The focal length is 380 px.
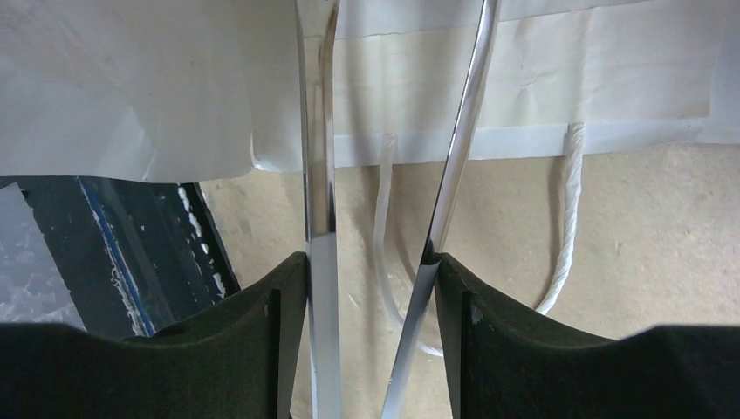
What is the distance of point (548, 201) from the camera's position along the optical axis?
0.15 meters

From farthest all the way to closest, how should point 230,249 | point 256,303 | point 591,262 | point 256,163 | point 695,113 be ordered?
point 230,249
point 256,163
point 591,262
point 695,113
point 256,303

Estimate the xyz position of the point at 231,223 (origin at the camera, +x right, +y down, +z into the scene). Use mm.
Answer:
(-76, 4, 196)

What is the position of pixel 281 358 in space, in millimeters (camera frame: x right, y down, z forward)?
(-23, 34, 90)

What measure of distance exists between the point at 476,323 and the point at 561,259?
94mm

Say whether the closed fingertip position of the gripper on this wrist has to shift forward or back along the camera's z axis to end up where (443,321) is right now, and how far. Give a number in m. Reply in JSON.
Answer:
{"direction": "back", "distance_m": 0.033}

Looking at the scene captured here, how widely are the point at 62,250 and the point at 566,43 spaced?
0.936 ft

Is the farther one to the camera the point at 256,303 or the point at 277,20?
the point at 277,20

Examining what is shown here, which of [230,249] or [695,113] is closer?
[695,113]

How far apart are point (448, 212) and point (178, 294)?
161 mm

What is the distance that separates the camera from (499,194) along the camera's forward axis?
0.16 meters

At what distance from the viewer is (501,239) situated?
0.16 metres

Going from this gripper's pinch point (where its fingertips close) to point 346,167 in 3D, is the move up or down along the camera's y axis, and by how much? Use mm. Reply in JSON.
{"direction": "up", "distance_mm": 37}

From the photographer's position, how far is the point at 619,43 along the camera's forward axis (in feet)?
0.43

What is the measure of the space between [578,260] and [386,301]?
86 millimetres

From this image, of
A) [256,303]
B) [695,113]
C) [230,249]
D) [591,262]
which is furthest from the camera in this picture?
[230,249]

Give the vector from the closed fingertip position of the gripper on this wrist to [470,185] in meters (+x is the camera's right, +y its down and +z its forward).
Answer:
(0.041, -0.028, 0.008)

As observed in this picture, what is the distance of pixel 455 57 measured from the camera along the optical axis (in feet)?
0.47

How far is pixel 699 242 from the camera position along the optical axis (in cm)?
14.0

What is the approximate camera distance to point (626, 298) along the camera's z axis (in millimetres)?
152

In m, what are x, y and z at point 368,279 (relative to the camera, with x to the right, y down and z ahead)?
(-0.004, 0.031, 0.182)

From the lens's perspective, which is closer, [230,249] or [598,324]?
[598,324]

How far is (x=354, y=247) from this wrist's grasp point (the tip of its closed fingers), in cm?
3.1

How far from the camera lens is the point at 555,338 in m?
0.07

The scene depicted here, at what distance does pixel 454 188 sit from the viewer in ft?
0.49

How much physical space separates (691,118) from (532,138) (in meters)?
0.05

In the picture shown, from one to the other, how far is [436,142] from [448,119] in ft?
0.04
